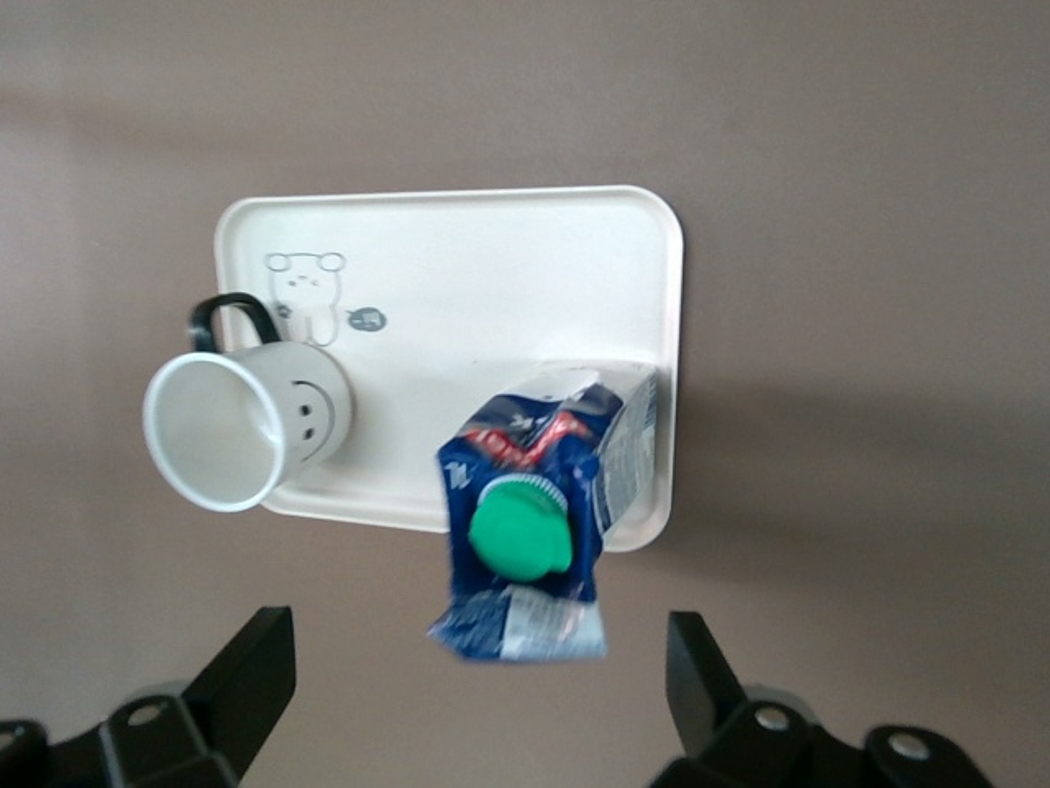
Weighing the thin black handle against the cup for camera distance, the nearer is the thin black handle.
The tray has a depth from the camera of 0.40 m.
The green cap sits 0.21 m from the camera.
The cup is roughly 0.10 m across.
